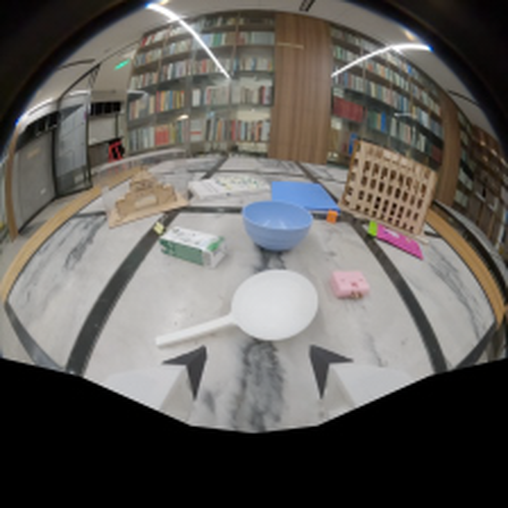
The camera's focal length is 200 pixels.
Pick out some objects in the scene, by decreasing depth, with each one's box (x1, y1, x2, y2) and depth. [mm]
- book: [190, 120, 204, 143]; 1834 mm
- blue folder: [272, 181, 340, 213]; 698 mm
- blue bowl: [243, 202, 313, 252]; 471 mm
- green and white box: [159, 227, 227, 268]; 341 mm
- pink box: [331, 272, 370, 299]; 306 mm
- white ladle: [154, 270, 318, 347]; 276 mm

